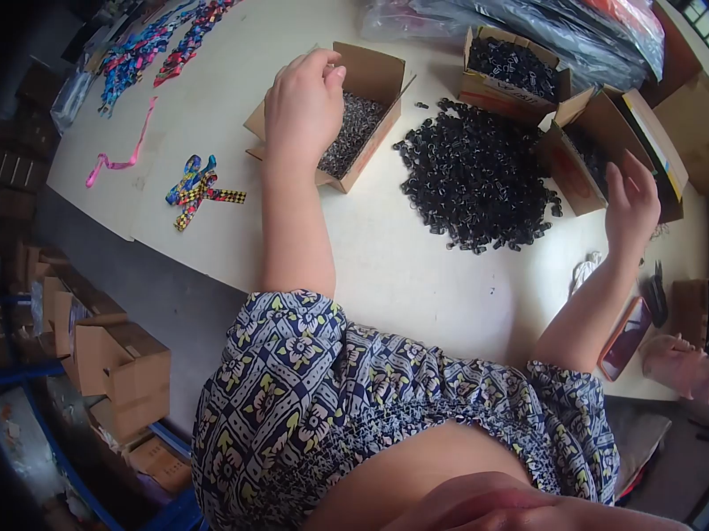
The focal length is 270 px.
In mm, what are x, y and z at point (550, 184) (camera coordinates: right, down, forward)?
(318, -136, 348)

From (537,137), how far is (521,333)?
33.5 centimetres

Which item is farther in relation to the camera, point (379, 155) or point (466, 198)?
point (379, 155)

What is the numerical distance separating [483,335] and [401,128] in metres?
0.349

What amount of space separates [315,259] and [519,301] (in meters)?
0.303

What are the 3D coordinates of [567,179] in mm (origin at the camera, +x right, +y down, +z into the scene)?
(327, -137, 314)

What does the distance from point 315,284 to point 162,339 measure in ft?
5.188

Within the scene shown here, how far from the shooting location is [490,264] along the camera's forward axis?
1.209ft

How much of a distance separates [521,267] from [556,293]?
7.9 cm

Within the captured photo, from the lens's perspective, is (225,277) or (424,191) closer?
(424,191)

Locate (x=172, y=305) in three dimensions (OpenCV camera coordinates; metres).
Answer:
(-1.036, 0.222, 1.282)

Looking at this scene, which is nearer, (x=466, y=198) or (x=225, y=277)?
(x=466, y=198)

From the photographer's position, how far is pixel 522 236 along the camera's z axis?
1.158 ft

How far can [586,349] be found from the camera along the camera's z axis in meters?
0.225

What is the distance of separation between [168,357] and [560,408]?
5.218 feet

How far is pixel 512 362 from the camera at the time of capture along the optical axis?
0.349 m

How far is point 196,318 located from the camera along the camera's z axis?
1.238 m

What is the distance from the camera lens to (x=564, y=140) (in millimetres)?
261

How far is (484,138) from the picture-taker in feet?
1.155

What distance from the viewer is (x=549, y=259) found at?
13.69 inches

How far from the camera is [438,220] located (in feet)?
1.227
